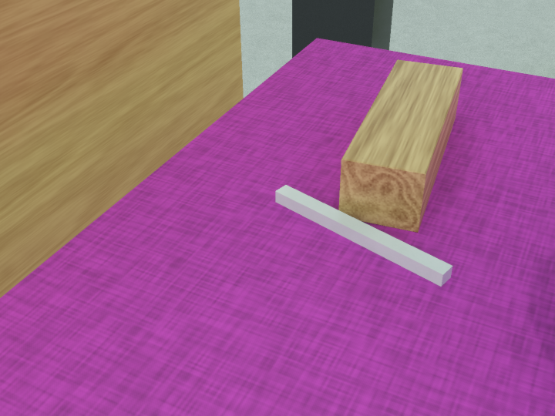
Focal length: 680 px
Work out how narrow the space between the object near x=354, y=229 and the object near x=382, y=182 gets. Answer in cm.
roughly 0.4 cm
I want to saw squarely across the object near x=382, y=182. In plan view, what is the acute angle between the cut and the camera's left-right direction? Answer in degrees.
roughly 21°
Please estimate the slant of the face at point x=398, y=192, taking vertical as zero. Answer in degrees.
roughly 0°
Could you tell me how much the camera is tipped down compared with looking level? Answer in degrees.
roughly 35°
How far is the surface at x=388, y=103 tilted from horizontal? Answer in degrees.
roughly 0°
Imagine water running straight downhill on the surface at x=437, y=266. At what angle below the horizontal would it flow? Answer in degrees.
roughly 1°
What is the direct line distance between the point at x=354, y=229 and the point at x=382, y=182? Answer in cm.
roughly 3.7 cm
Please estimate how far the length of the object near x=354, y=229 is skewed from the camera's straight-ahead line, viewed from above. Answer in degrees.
roughly 47°
